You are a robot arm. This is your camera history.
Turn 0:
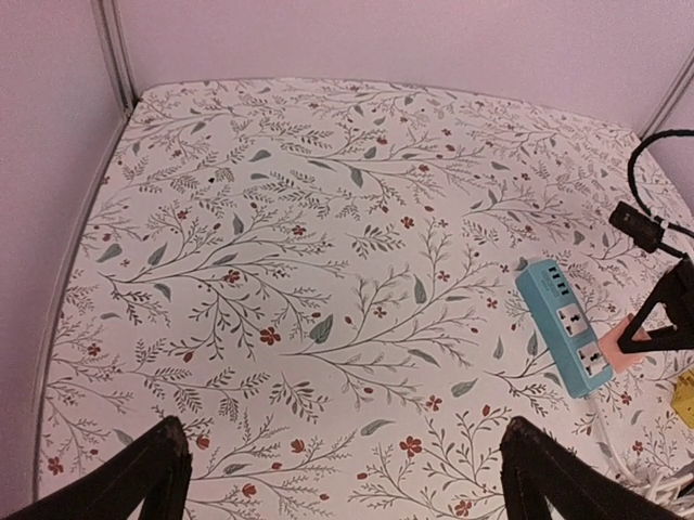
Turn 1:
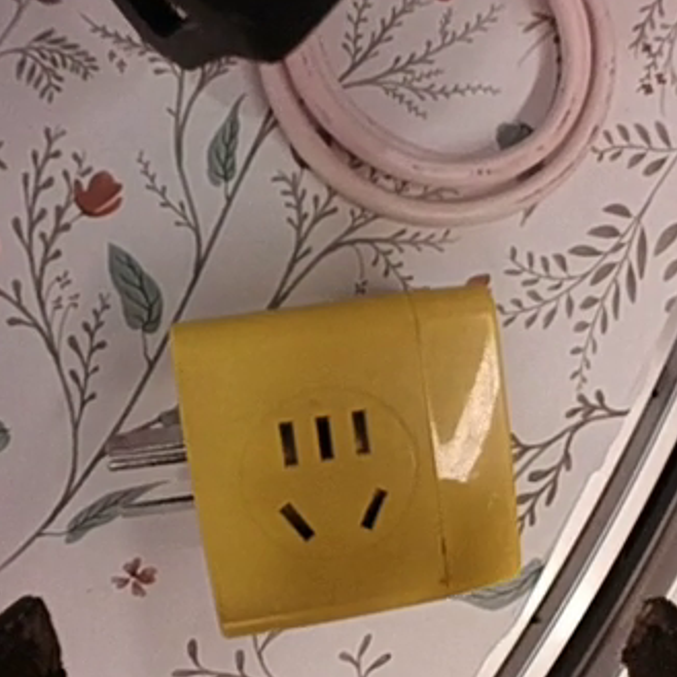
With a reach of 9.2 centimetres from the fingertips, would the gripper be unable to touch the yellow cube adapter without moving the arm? No
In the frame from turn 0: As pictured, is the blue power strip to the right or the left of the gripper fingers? Right
